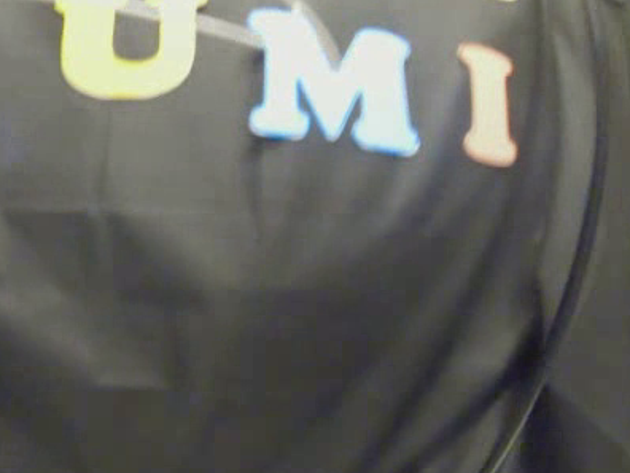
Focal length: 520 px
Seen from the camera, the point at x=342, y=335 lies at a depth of 95cm.
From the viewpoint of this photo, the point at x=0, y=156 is 84cm away.
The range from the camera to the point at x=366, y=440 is 104cm.
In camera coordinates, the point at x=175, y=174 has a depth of 88cm.
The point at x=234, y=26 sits 90cm from the camera.
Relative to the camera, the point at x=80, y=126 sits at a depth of 86cm.
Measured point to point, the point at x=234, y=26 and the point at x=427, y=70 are 37cm apart.
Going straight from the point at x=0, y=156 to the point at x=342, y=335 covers 77cm.
